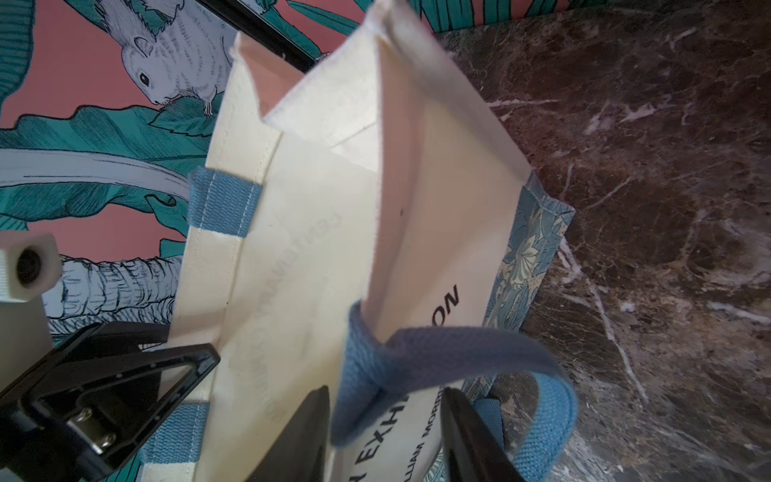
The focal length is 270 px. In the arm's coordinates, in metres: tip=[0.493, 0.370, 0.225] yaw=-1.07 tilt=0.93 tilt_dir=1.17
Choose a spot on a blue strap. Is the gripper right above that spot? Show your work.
Blue strap: at (223, 196)
Going straight down, the gripper lands at: (527, 346)
Gap right in the image ≈ -0.121 m
Gap up in the image ≈ 0.097 m
Image right, in the arm's axes = (cos(yaw), sin(yaw)) = (cos(-1.07), sin(-1.07)) = (0.480, -0.877)
Image up, in the arm's axes = (-sin(yaw), cos(yaw)) = (0.877, 0.480)
Move = gap right * image right + gap up * image up = -0.121 * (0.480, -0.877) + 0.097 * (0.877, 0.480) = (0.027, 0.153) m
Target = tip + move = (0.493, 0.370) + (0.027, 0.153) = (0.520, 0.523) m
Length of the move = sqrt(0.027^2 + 0.153^2) = 0.155 m
Lined up (within 0.02 m)? 0.155 >= 0.02, so no
